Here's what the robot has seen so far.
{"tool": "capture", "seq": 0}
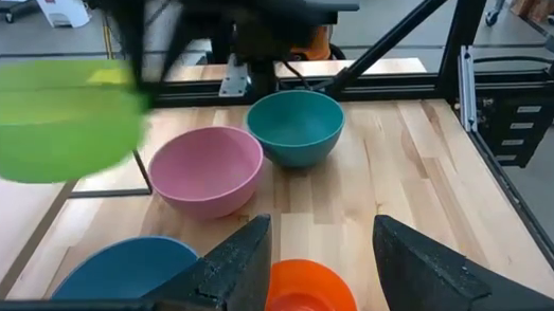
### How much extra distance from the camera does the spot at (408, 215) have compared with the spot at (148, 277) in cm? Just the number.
7.9

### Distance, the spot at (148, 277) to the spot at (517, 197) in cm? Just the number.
49.3

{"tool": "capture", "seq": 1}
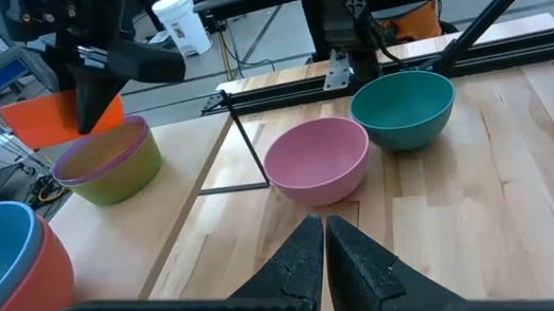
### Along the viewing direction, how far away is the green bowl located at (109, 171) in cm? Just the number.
37.4

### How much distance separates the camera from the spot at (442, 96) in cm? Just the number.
50.2

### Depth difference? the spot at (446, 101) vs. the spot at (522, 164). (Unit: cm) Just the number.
6.6

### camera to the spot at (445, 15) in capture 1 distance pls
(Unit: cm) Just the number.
263.7

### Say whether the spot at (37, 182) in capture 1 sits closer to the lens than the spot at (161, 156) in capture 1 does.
No

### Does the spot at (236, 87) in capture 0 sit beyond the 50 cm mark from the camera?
Yes

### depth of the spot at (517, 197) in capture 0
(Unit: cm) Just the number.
46.3

